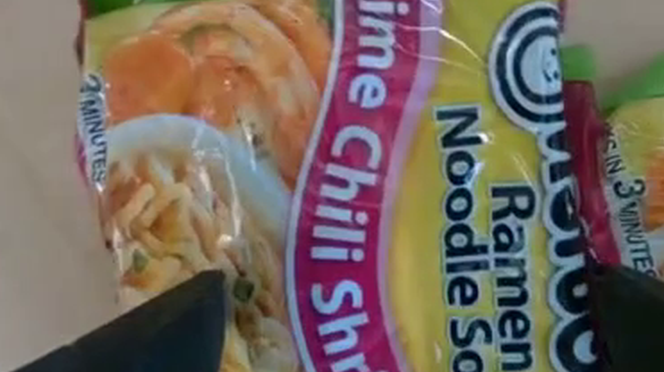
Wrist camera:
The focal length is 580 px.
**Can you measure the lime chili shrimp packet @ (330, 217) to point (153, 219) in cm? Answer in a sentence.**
In the real scene, the lime chili shrimp packet @ (330, 217) and point (153, 219) are separated by 3.2 cm, point to point.

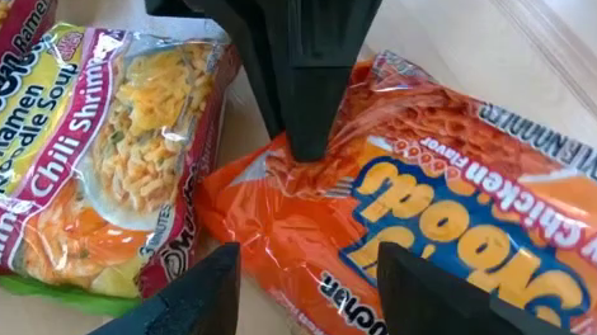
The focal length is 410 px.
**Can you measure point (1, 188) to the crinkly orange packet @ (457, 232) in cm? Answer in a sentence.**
In the real scene, point (1, 188) and the crinkly orange packet @ (457, 232) are separated by 16.6 cm, point to point.

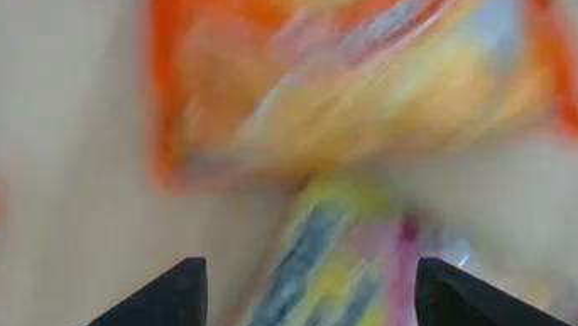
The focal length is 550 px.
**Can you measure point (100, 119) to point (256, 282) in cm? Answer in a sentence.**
In the real scene, point (100, 119) and point (256, 282) are separated by 8.4 cm, point to point.

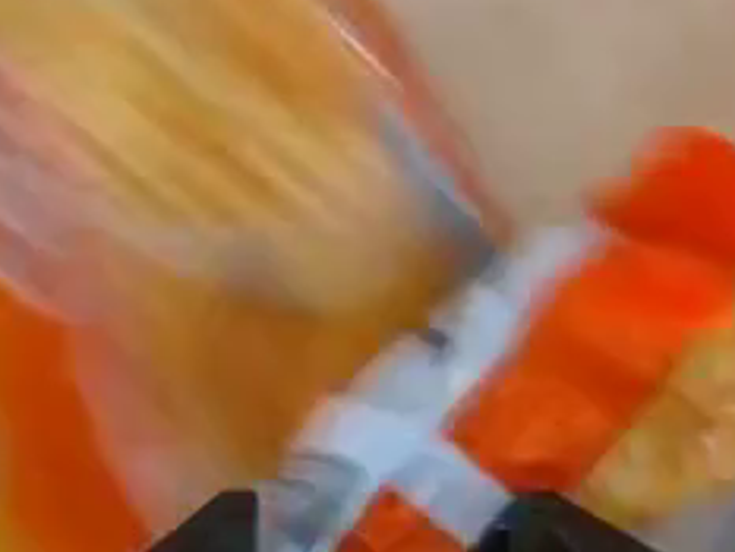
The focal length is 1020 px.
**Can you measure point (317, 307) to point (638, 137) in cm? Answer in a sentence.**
In the real scene, point (317, 307) and point (638, 137) are separated by 5.4 cm, point to point.

